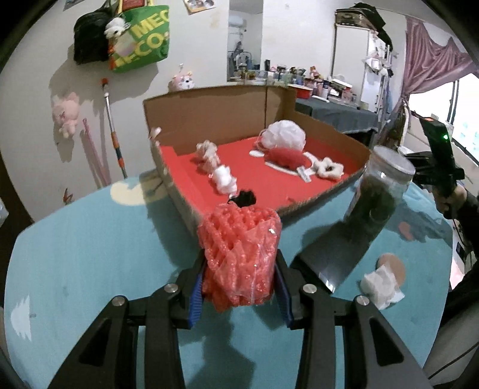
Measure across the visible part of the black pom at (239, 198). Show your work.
True size ≈ 3.3 cm
Edge pixels: (228, 201), (255, 196)
Size in the image = sqrt((255 - 228)^2 + (201 - 196)^2) = 27 px
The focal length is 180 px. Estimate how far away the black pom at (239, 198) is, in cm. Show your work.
Distance = focal length * true size / size in the image = 180 * 3.3 / 27 = 22.0 cm
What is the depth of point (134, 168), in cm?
109.3
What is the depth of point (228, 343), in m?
0.127
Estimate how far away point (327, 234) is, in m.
0.138
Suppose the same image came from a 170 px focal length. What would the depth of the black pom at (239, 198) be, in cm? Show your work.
Distance = focal length * true size / size in the image = 170 * 3.3 / 27 = 20.8 cm
